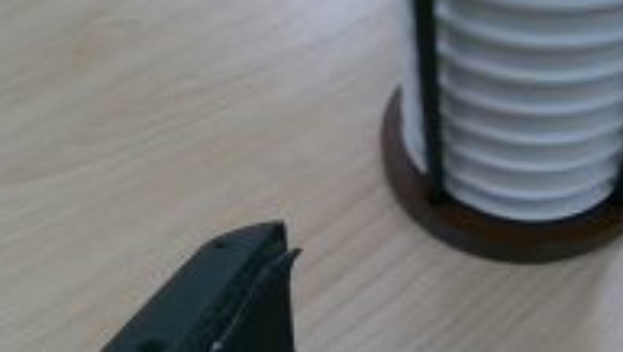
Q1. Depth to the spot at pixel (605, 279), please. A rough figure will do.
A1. 9 in.

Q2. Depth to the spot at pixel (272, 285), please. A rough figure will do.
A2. 4 in.

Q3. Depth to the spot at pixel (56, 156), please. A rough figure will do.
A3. 12 in.

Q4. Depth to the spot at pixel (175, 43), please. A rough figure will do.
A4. 13 in.

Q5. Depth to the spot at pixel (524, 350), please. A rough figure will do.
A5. 8 in.

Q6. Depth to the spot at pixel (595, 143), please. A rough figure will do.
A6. 8 in.

